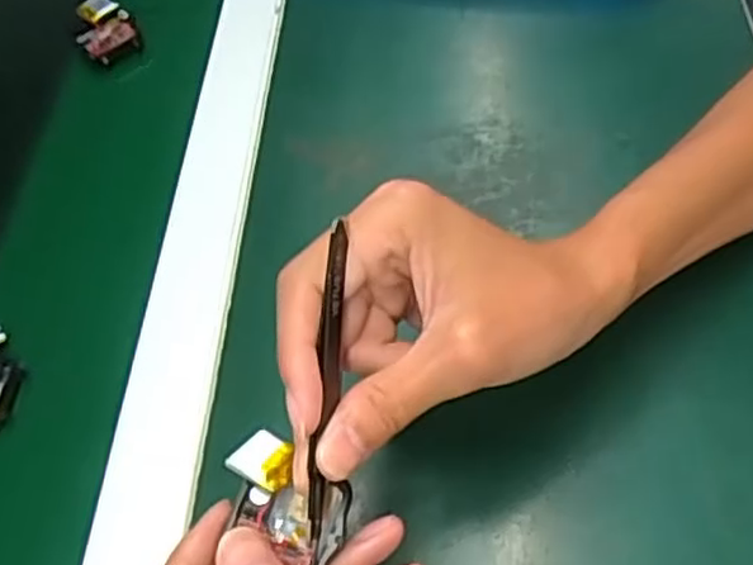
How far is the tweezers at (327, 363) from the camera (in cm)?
26.7
